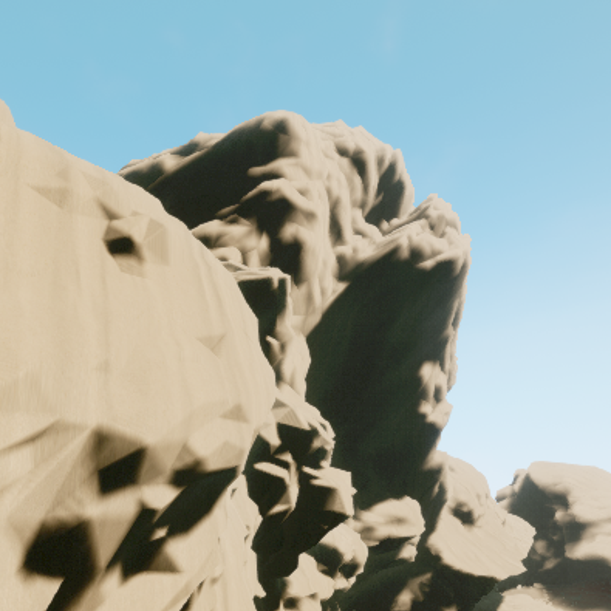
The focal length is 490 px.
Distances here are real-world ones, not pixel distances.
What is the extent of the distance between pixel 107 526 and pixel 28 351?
2.61m

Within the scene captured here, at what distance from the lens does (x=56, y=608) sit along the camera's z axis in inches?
241

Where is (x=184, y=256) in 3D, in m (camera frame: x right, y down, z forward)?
(-2.86, -1.15, 11.42)

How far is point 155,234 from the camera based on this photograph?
1083 cm

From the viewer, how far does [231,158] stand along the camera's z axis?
28.9 metres

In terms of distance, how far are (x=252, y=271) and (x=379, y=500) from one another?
23.6 m

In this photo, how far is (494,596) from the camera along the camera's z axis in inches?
2446

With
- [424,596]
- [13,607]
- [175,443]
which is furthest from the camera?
[424,596]

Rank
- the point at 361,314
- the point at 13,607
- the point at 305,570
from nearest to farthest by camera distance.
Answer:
the point at 13,607 < the point at 305,570 < the point at 361,314

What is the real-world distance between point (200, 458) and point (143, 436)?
1454 millimetres

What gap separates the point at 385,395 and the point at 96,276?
29525 mm

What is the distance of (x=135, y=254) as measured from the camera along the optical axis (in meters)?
10.4

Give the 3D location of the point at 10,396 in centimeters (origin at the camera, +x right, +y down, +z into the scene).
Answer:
(-369, 114, 580)

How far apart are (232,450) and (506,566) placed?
131ft

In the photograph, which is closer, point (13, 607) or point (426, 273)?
point (13, 607)

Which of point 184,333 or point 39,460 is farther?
point 184,333

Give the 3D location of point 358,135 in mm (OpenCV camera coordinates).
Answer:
(3743, -12587, 37915)

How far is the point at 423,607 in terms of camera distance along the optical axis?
1475 inches

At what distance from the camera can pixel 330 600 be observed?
27964 mm

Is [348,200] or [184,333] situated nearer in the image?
[184,333]

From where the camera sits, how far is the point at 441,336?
4034 cm

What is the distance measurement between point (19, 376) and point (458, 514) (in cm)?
4720

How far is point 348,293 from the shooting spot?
32.5 m
